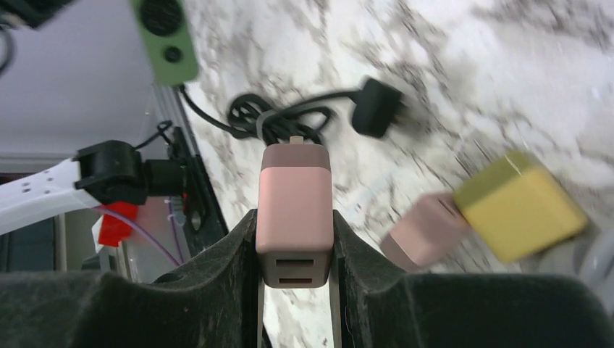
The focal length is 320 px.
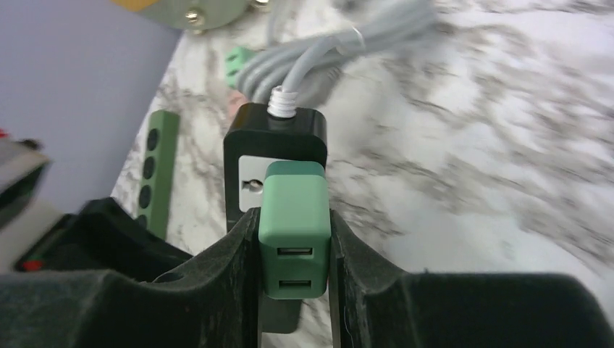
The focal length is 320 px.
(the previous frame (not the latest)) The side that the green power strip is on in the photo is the left.
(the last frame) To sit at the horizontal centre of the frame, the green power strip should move right.
